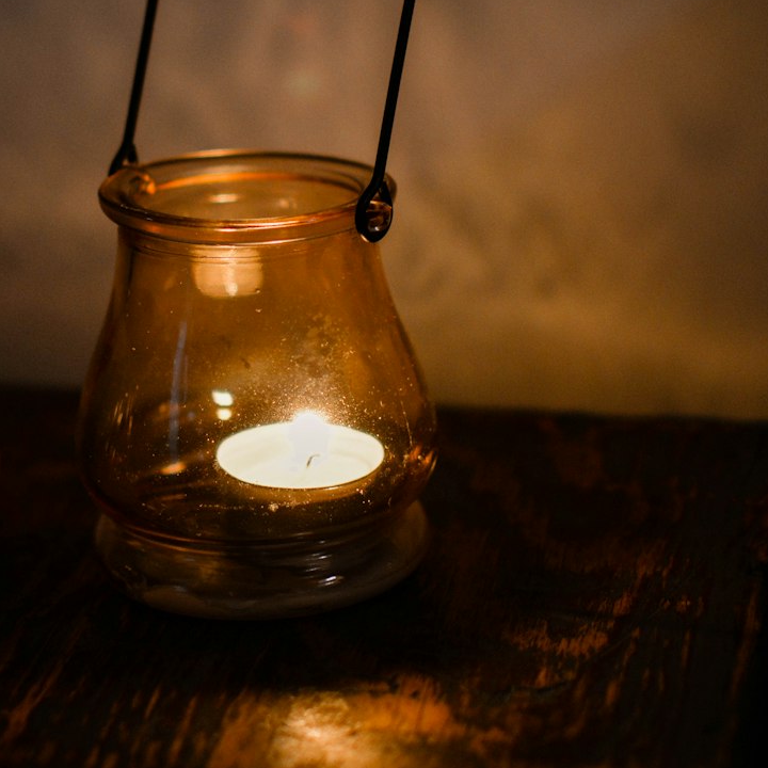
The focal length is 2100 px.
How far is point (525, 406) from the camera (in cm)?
58.2
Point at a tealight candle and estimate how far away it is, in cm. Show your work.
Pixel: (301, 454)
Edge pixels: (218, 454), (383, 453)
Apparent size = √((383 − 218)² + (454 − 453)²) = 165 px
Real size ≈ 3.7 cm
Depth = focal length × real size ÷ apparent size = 2100 × 3.7 ÷ 165 = 47.1 cm
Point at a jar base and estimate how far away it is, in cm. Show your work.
Pixel: (262, 570)
Edge pixels: (115, 576), (418, 560)
Apparent size = √((418 − 115)² + (576 − 560)²) = 303 px
Real size ≈ 6.7 cm
Depth = focal length × real size ÷ apparent size = 2100 × 6.7 ÷ 303 = 46.4 cm
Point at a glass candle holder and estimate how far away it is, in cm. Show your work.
Pixel: (251, 390)
Edge pixels: (228, 154), (273, 614)
Apparent size = √((273 − 228)² + (614 − 154)²) = 462 px
Real size ≈ 10.3 cm
Depth = focal length × real size ÷ apparent size = 2100 × 10.3 ÷ 462 = 46.8 cm
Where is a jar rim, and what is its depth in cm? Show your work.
Pixel: (237, 191)
Edge pixels: (99, 197), (393, 191)
Apparent size = √((393 − 99)² + (197 − 191)²) = 294 px
Real size ≈ 7.0 cm
Depth = focal length × real size ÷ apparent size = 2100 × 7.0 ÷ 294 = 50.0 cm
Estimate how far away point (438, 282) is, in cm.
57.5
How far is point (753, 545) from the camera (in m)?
0.486
